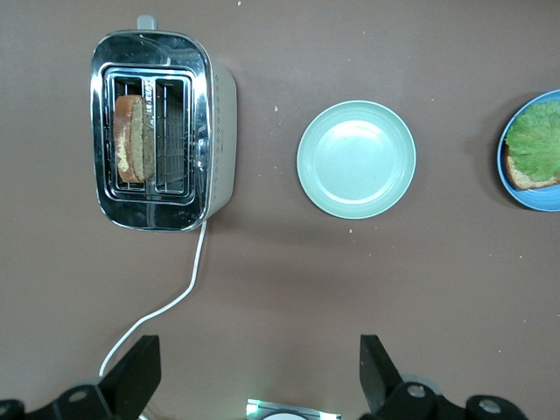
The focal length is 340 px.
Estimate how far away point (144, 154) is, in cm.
41.9
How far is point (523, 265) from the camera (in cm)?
61.5
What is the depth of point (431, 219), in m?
0.607
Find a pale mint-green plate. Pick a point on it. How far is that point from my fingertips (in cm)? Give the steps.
Where the fingertips would meet: at (261, 341), depth: about 16.4 cm
Pale mint-green plate: at (356, 152), depth: about 58.3 cm
Ahead = object depth - fingertip depth = 58.3 - 16.4 = 41.9 cm
Right of the fingertips: about 13.7 cm
Down from the fingertips: about -16.7 cm
Total distance = sqrt(ahead^2 + right^2 + down^2) = sqrt(41.9^2 + 13.7^2 + (-16.7)^2) = 47.1 cm
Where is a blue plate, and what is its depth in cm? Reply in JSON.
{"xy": [543, 199], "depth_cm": 57.6}
